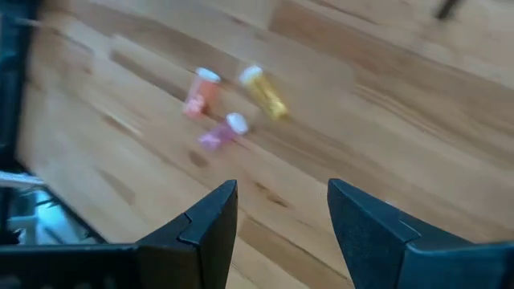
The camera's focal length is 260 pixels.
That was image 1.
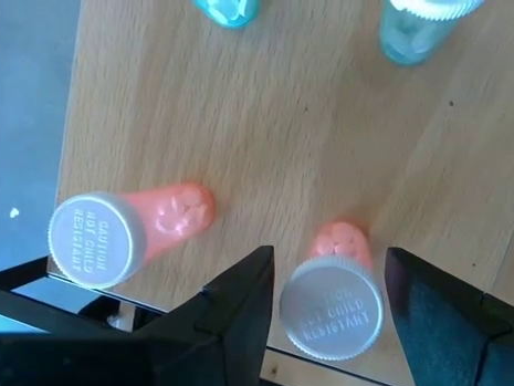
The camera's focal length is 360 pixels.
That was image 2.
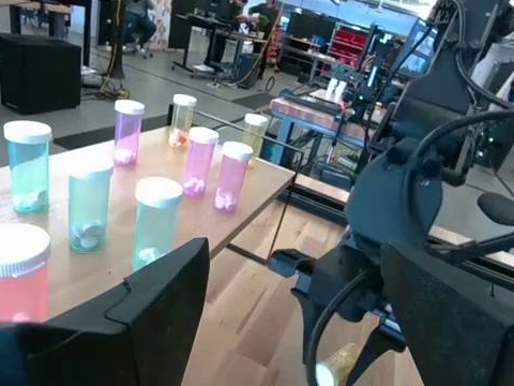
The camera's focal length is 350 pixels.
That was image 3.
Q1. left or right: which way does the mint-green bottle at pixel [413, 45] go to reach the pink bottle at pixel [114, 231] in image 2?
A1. Left

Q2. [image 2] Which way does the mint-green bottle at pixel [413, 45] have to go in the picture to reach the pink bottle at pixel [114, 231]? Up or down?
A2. Down

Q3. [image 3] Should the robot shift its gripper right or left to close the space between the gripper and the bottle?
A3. Left

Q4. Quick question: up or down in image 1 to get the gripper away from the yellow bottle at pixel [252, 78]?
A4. Down

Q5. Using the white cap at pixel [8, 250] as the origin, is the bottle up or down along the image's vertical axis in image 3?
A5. Up

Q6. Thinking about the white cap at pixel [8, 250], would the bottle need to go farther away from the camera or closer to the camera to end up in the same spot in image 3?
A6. Closer

